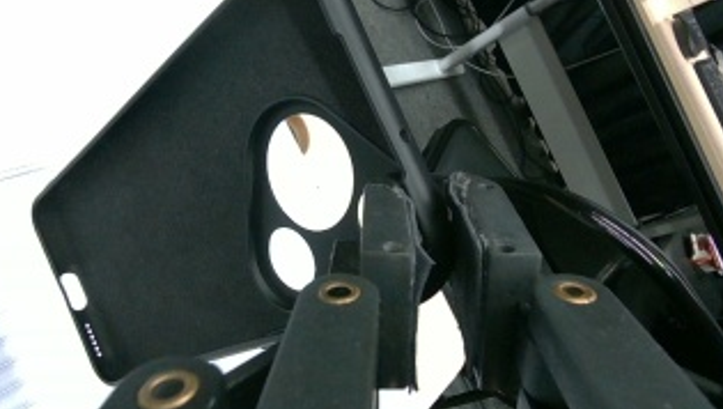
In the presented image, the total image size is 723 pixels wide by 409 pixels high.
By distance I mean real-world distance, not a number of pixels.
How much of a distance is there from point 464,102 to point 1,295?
5.625 feet

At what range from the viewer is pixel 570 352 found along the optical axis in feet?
0.196

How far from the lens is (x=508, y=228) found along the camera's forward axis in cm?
8.2

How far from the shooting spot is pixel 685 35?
3.317 ft

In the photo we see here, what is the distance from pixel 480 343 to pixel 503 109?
79.45 inches

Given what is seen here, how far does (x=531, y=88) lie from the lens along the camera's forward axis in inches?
60.84

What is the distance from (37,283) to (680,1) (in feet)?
3.828

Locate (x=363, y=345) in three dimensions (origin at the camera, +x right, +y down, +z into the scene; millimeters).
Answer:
(0, 17, 62)

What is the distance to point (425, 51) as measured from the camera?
172.4cm

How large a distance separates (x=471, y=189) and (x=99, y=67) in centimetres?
27.1

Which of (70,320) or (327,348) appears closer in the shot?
(327,348)

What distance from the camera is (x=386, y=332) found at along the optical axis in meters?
0.077

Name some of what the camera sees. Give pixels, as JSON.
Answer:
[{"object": "case", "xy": [187, 187]}]

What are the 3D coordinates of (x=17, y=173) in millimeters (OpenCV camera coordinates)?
(-168, -15, 249)

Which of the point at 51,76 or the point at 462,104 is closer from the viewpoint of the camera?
the point at 51,76

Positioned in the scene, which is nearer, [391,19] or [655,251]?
[655,251]

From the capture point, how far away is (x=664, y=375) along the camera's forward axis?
54mm

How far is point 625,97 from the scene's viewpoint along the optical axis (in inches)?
62.24
